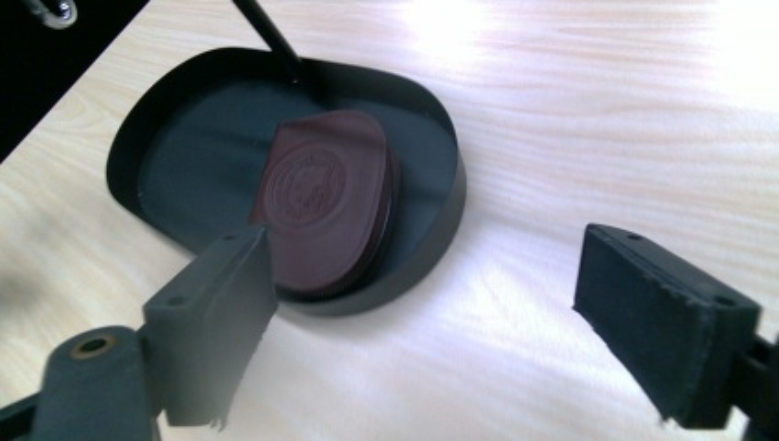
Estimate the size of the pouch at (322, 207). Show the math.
Actual size ≈ 11.0 cm
Edge pixels: (297, 294), (352, 111)
Size in the image = sqrt((352 - 297)^2 + (294 - 111)^2) = 191 px
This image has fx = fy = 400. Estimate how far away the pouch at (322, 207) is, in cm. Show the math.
Distance = focal length * actual size / size in the image = 400 * 11.0 / 191 = 23.0 cm
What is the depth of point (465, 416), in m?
0.178
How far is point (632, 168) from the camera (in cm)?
20.3
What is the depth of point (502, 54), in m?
0.265
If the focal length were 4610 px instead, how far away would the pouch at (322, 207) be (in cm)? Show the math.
Distance = focal length * actual size / size in the image = 4610 * 11.0 / 191 = 265.5 cm
